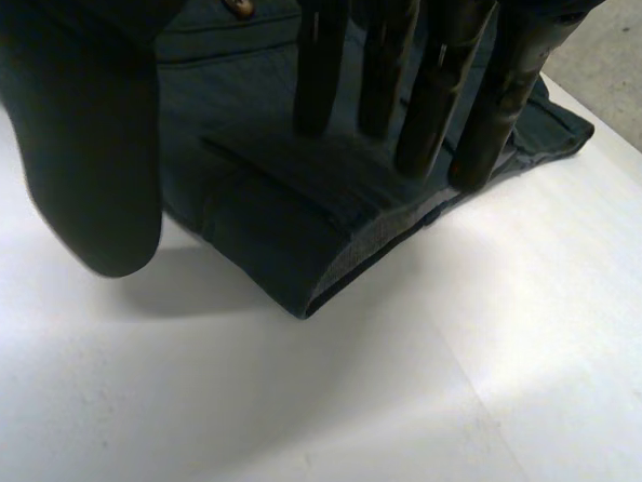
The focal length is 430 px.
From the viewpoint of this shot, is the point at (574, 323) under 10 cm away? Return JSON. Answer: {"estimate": false}
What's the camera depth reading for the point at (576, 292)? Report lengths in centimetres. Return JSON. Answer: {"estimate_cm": 20.9}
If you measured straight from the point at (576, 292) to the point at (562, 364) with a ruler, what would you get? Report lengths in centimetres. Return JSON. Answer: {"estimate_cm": 5.7}
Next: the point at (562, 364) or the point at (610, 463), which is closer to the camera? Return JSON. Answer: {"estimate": "point at (610, 463)"}
